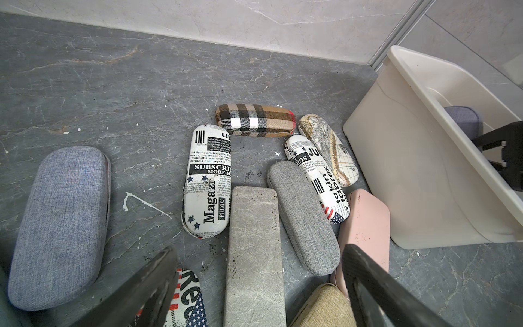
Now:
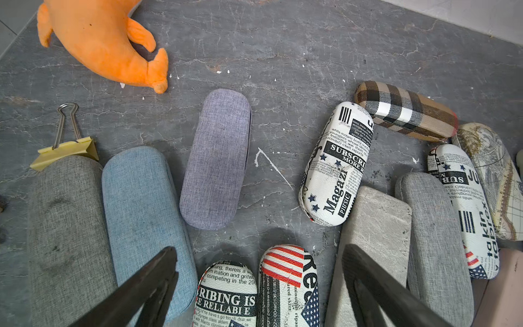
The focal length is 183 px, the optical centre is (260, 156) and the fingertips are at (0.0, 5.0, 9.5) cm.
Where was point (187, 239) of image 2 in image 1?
out of view
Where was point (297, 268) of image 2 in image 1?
[175, 290]
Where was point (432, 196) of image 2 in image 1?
[289, 176]
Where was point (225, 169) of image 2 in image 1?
[73, 227]
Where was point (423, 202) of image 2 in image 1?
[283, 183]
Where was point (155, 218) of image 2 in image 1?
out of view
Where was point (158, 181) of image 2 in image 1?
out of view
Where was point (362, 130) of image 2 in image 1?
[218, 143]
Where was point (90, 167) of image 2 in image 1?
out of view
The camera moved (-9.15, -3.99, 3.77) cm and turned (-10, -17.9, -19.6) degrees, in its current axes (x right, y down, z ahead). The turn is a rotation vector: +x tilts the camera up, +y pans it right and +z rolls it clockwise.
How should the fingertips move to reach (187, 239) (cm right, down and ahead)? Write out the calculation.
Same point in image 1: out of view, so can't triangulate
Estimated depth: about 19.2 cm
Right of the camera: about -7.7 cm
Down from the camera: about 8.2 cm
Offset = (right, down, depth) - fingertips = (-7.7, 8.2, 19.2) - (0.0, 5.0, 9.5) = (-7.7, 3.2, 9.7) cm
Between the fingers? no
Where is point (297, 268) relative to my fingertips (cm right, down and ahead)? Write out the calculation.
Same point in image 1: (175, 290)
Lens distortion: small
Without the rotation = (175, 290) rotated by (10, 17.9, 19.6) degrees = (214, 216)
Parallax in x = 214 - 297 = -83 px
Pixels from centre = 214 - 260 = -46 px
Depth = (focal length * move right - pixels from centre * move ahead) / parallax = (183 * (-9.15) - (-46) * 3.77) / (-83) = (-1674.45 - (-173.42)) / (-83) = -1501.03 / (-83) = 18.1 cm
Right of the camera: about 3.6 cm
Down from the camera: about 10.4 cm
Offset = (right, down, depth) - fingertips = (3.6, 10.4, 18.1) - (0.0, 5.0, 9.5) = (3.6, 5.4, 8.6) cm
Between the fingers? no
